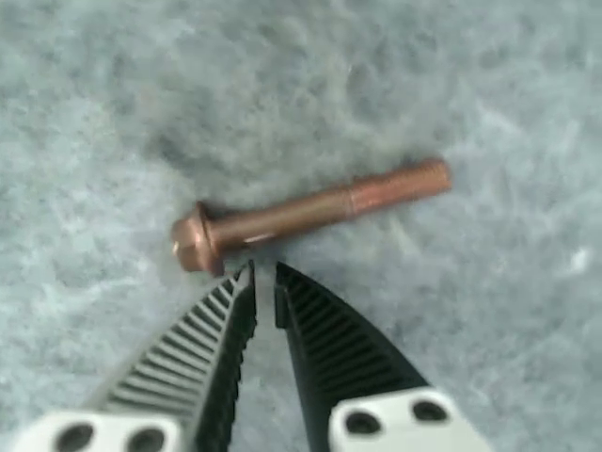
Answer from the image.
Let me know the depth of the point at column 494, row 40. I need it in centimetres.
Roughly 11.5 centimetres.
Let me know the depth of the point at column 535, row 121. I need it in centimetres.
Roughly 12.0 centimetres.
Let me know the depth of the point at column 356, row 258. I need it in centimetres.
Roughly 12.6 centimetres.
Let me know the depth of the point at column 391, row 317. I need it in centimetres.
Roughly 13.1 centimetres.
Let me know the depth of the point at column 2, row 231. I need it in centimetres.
Roughly 11.9 centimetres.
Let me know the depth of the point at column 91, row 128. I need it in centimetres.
Roughly 11.5 centimetres.
